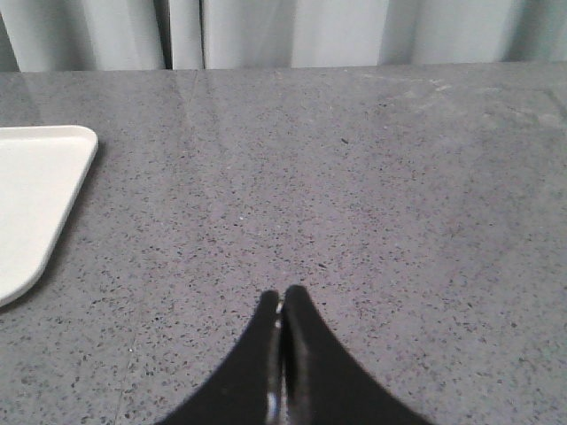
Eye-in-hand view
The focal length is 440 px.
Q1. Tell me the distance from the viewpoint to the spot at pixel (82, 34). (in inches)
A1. 22.8 in

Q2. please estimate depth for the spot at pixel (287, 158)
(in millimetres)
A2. 422 mm

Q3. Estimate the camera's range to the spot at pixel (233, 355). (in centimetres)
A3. 8.1 cm

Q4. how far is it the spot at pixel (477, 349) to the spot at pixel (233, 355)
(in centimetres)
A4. 23.1 cm

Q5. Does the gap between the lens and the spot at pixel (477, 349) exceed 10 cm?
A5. Yes

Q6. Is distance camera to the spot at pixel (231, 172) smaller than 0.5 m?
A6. Yes

